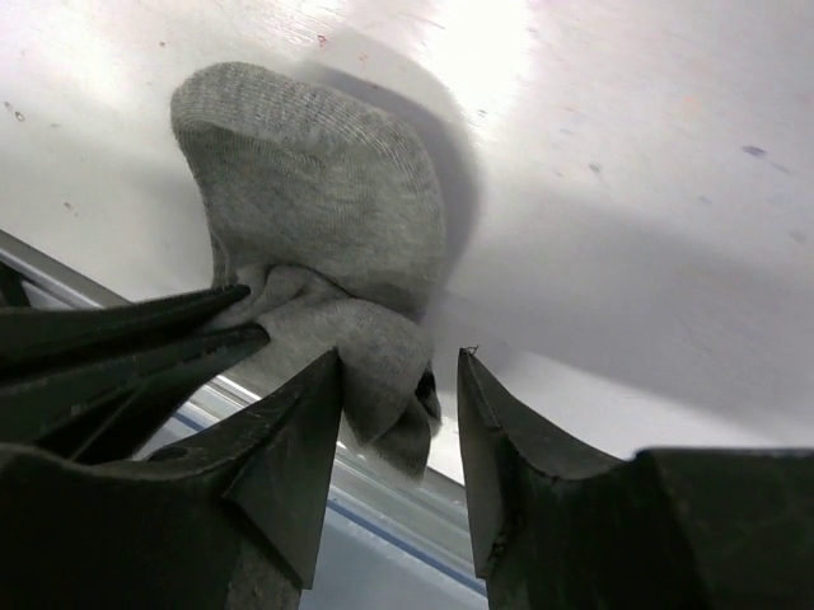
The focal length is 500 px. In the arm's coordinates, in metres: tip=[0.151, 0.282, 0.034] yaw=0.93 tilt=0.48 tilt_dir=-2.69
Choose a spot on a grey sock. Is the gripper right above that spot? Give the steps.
Grey sock: pixel (318, 183)
Going straight down, the gripper lands at: (399, 364)
Error right in the image ≈ -0.029 m
Error up in the image ≈ 0.048 m
Image right, in the arm's axes = (cos(yaw), sin(yaw)) = (cos(0.93), sin(0.93)) = (0.598, 0.802)
Image up, in the arm's axes = (-sin(yaw), cos(yaw)) = (-0.802, 0.598)
Move = error right × image right + error up × image up = -0.029 × (0.598, 0.802) + 0.048 × (-0.802, 0.598) = (-0.056, 0.005) m
New position = tip + move = (0.151, 0.282) + (-0.056, 0.005) = (0.095, 0.287) m
Distance to move = √((-0.056)² + 0.005²) = 0.056 m
Lined up (within 0.02 m)? 0.056 ≥ 0.02, so no
